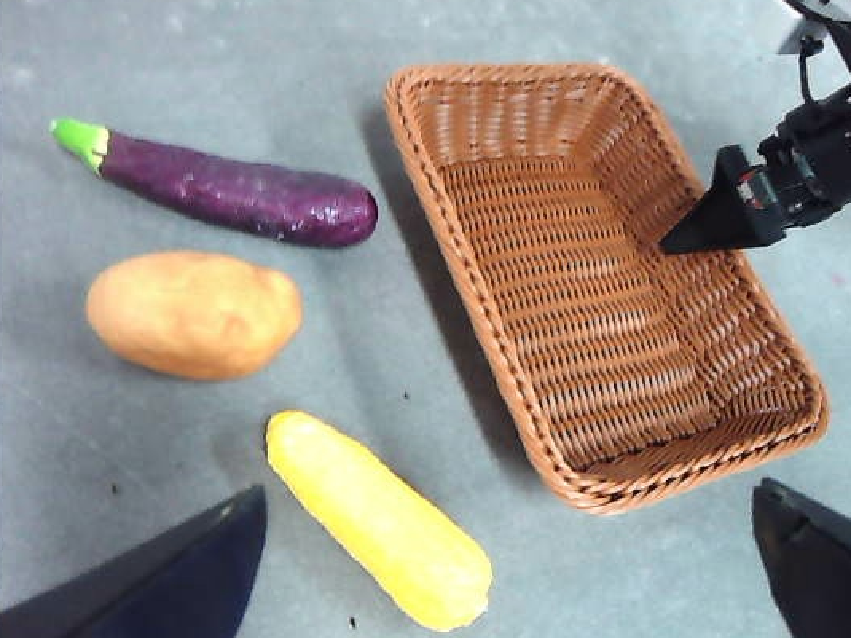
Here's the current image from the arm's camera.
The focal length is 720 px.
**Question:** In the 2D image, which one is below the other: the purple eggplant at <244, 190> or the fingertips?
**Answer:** The fingertips

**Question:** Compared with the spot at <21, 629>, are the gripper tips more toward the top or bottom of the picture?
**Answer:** Top

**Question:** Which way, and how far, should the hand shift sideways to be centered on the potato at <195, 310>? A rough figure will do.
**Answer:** Left: 6 inches

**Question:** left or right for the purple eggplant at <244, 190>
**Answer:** Left

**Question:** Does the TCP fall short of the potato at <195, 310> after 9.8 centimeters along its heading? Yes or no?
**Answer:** Yes

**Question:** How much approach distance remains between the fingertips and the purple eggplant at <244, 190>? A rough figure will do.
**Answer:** 11 inches

